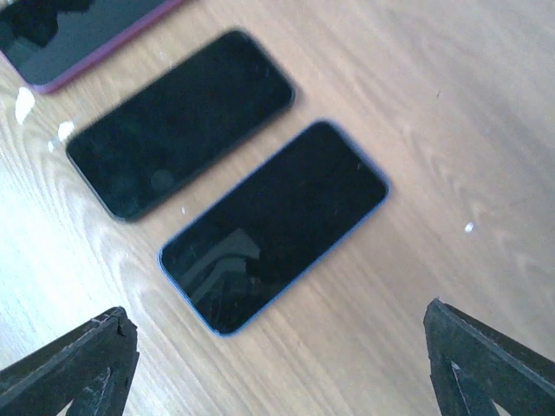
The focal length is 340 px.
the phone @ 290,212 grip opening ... 7.0 cm.
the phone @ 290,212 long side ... 14.9 cm.
